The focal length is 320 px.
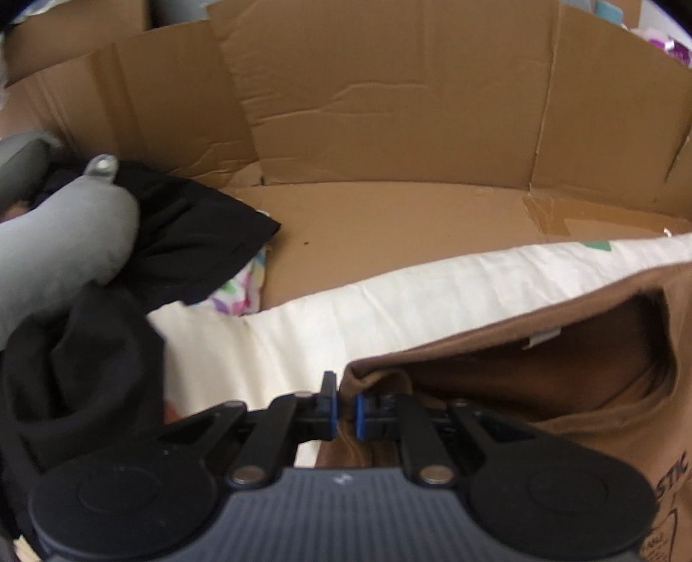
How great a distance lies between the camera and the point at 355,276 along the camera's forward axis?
0.272 metres

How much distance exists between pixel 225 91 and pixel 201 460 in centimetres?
31.4

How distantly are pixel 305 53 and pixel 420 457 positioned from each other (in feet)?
0.977

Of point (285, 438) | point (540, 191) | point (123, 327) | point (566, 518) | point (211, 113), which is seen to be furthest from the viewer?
point (540, 191)

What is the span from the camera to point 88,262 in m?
0.160

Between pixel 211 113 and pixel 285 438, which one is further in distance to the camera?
pixel 211 113

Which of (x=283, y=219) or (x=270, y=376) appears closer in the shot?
(x=270, y=376)

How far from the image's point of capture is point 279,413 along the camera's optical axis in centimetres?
8.9

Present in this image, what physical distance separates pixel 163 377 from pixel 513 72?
1.159 ft

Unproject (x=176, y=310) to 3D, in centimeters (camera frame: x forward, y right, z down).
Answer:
(18.9, -10.9, 0.3)

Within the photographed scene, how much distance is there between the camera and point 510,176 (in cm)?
29.5

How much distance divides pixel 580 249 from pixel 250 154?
35.6 centimetres

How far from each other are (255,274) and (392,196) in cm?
15.9

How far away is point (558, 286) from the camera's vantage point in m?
0.217

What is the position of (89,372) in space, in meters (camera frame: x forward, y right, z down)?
(0.123, -0.129, 0.034)

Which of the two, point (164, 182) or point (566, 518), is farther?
point (164, 182)

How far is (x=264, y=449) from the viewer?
6.9 centimetres

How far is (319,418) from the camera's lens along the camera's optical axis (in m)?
0.098

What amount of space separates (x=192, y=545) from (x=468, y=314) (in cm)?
21.3

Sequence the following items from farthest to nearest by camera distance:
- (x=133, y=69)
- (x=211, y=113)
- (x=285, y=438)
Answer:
(x=211, y=113)
(x=133, y=69)
(x=285, y=438)

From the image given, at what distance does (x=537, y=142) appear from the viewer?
254 millimetres

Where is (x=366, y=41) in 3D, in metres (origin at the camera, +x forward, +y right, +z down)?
(0.202, 0.019, -0.223)

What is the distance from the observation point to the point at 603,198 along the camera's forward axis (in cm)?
27.7
